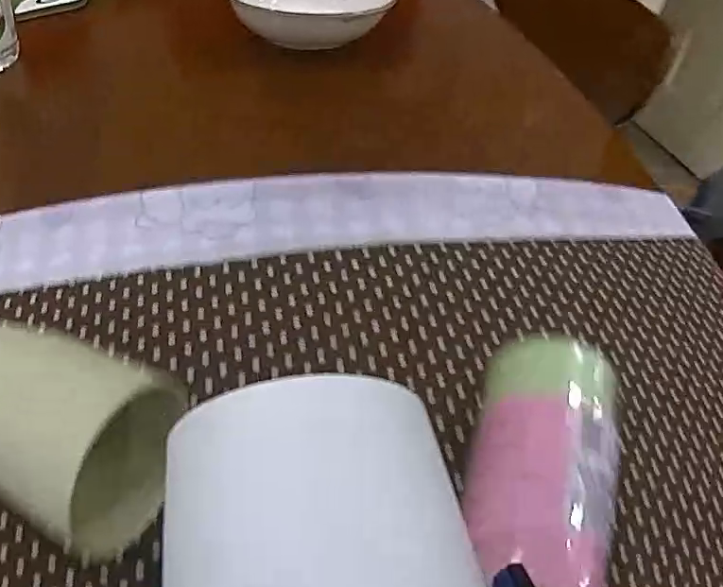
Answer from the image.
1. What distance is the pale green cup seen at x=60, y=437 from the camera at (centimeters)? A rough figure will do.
18 cm
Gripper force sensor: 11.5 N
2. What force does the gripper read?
11.5 N
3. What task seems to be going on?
Handling items on a table
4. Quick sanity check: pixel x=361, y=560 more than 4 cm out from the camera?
yes
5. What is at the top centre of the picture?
It is a white bowl sitting on the wooden table.
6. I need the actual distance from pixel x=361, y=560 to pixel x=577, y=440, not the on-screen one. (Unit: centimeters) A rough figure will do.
16 cm
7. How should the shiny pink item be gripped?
Grip it gently around its sides, since its shiny surface may be slippery.
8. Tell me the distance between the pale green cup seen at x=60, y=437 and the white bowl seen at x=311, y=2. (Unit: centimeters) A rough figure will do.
57 cm
